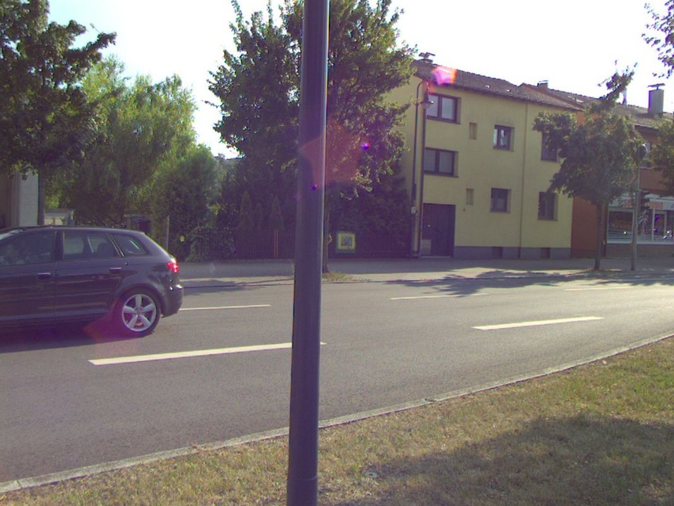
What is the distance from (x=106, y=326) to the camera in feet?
26.7

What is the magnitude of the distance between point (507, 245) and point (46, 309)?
25.5 meters

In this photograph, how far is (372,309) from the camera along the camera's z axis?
36.2 feet

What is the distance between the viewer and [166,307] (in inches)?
321

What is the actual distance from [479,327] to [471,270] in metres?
12.1

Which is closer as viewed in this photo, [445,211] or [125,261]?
[125,261]

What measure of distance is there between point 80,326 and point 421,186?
19764 mm

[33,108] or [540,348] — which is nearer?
[540,348]

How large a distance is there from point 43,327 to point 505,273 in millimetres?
15633

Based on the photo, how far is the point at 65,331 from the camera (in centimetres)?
776

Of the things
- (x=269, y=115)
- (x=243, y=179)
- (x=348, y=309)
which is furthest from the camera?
(x=243, y=179)

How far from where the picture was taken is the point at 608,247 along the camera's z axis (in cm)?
3538

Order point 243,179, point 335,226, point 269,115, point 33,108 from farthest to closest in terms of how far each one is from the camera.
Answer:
point 243,179 > point 335,226 > point 269,115 > point 33,108

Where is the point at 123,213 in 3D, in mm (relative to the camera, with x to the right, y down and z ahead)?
(-8894, -1542, 24845)

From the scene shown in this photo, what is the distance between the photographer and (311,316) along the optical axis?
32.8ft

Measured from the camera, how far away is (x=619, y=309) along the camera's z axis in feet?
40.5

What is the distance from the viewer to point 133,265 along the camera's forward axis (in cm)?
796

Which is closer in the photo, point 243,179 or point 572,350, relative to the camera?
point 572,350

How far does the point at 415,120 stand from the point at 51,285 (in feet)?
67.2

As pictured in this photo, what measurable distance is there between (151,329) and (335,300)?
4.52 meters

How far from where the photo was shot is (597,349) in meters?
7.50

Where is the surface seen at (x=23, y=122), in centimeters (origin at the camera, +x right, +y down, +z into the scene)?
(-709, -283, 1317)

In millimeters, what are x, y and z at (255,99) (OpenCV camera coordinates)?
(-2188, -3930, 16198)
